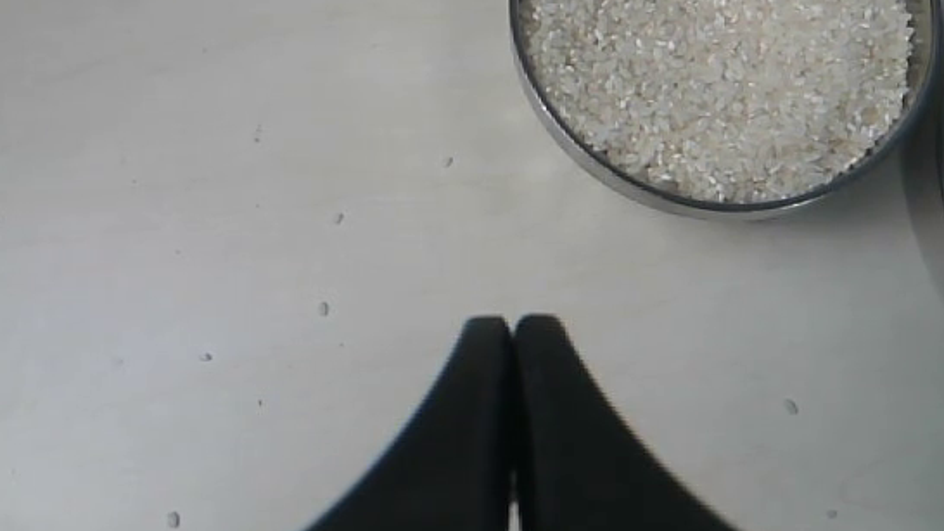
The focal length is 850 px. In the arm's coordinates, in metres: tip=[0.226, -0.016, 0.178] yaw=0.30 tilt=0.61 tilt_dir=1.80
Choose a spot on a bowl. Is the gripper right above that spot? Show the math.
Bowl: pixel (545, 109)
Where the gripper would land: (480, 376)
Gap right in the image ≈ 0.017 m
Gap up in the image ≈ 0.078 m
Image right, in the arm's axes = (cos(yaw), sin(yaw)) = (cos(0.30), sin(0.30)) = (0.955, 0.296)
Image up, in the arm's axes = (-sin(yaw), cos(yaw)) = (-0.296, 0.955)
Move = gap right × image right + gap up × image up = 0.017 × (0.955, 0.296) + 0.078 × (-0.296, 0.955) = (-0.007, 0.080) m
Goal = tip + move = (0.226, -0.016) + (-0.007, 0.080) = (0.219, 0.064) m
Distance to move = √((-0.007)² + 0.080²) = 0.080 m
Lined up (within 0.02 m)? 0.080 ≥ 0.02, so no
